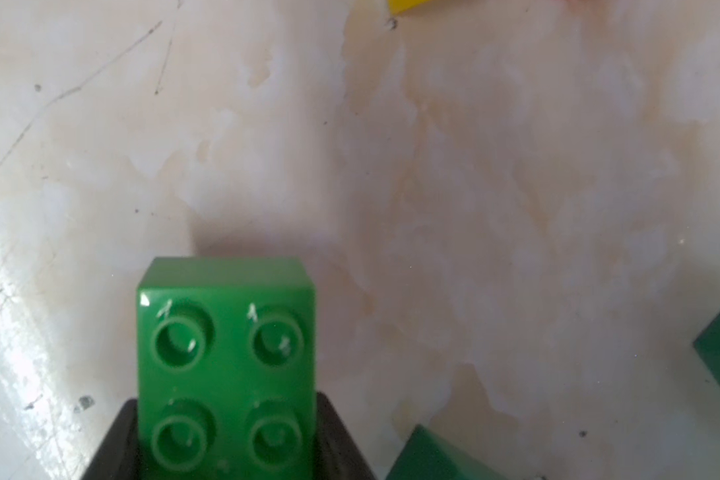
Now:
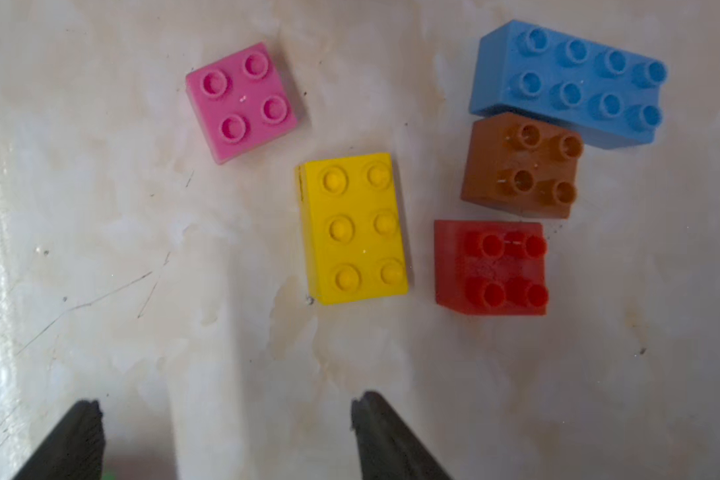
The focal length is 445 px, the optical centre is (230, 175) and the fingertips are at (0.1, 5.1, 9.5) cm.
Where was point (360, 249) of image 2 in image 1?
out of view
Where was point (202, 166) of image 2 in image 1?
out of view
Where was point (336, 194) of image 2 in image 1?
out of view
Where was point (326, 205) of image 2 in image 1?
out of view
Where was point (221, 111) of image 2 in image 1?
out of view
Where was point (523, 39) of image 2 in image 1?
out of view
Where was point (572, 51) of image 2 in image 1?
out of view
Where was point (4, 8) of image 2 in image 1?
out of view
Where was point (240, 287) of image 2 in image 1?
[294, 21]
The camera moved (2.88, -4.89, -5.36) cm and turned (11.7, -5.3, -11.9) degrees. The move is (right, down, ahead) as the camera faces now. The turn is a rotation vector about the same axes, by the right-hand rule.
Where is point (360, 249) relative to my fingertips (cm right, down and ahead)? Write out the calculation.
In image 1: out of view, so can't triangulate
Depth ≈ 15.9 cm
Right of the camera ≈ 4.6 cm
Down from the camera ≈ 2.5 cm
From the fingertips = (right, down, depth) − fingertips = (4.6, 2.5, 15.9) − (0.1, 5.1, 9.5) = (4.5, -2.6, 6.4) cm
Between the fingers? no
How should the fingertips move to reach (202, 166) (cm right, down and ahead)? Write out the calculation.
In image 1: out of view, so can't triangulate
Depth ≈ 17.6 cm
Right of the camera = (x − centre x) × depth / focal length = (202 − 230) × 17.6 / 445 = -1.1 cm
Down from the camera = (y − centre y) × depth / focal length = (166 − 175) × 17.6 / 445 = -0.4 cm
From the fingertips = (right, down, depth) − fingertips = (-1.1, -0.4, 17.6) − (0.1, 5.1, 9.5) = (-1.2, -5.5, 8.1) cm
Between the fingers? no
